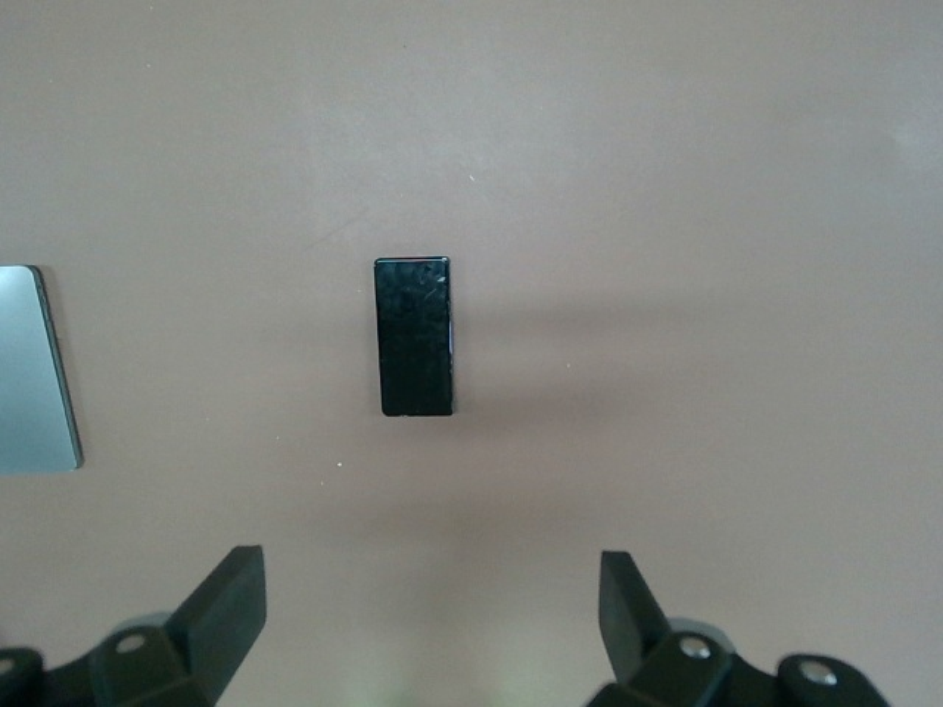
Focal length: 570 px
What is the distance between the camera and the phone at (414, 302)? Roughly is fine.
I'd say 55cm.
Which side of the fingers is the phone at (414, 302) on, and how far over? Roughly is fine.
Something like 4cm to the left.
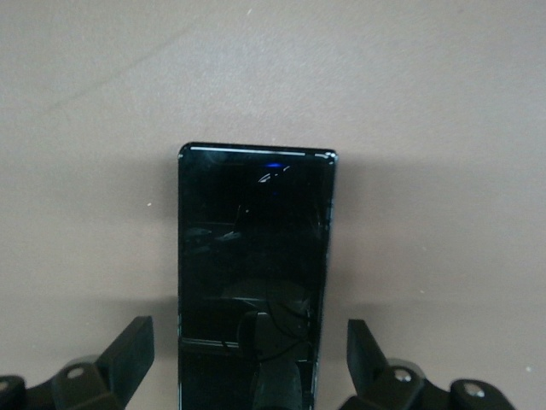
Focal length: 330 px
What is the distance between the camera and the phone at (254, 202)? Roughly is fine.
I'd say 14cm.
